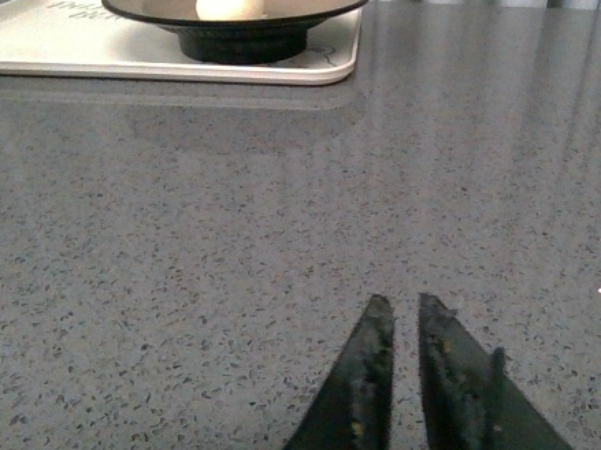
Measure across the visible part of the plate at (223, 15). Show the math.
Actual size ≈ 15.9 cm
Edge pixels: (119, 15), (336, 15)
Size in pixels = 336 - 119 = 217 px
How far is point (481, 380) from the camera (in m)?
0.08
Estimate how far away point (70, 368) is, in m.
0.18
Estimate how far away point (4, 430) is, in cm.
16.0
